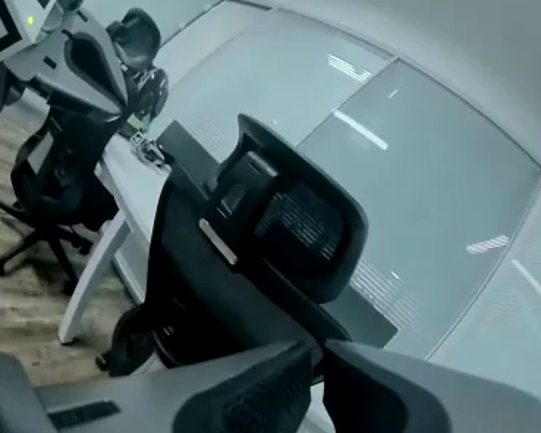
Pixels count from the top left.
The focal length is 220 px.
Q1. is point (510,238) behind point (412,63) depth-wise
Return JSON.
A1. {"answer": false}

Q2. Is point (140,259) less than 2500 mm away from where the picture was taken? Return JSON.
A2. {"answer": true}

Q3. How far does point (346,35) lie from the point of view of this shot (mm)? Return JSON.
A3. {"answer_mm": 1421}

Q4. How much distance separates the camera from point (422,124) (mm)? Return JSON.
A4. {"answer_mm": 1079}

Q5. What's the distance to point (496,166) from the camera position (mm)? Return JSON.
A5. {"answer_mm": 878}

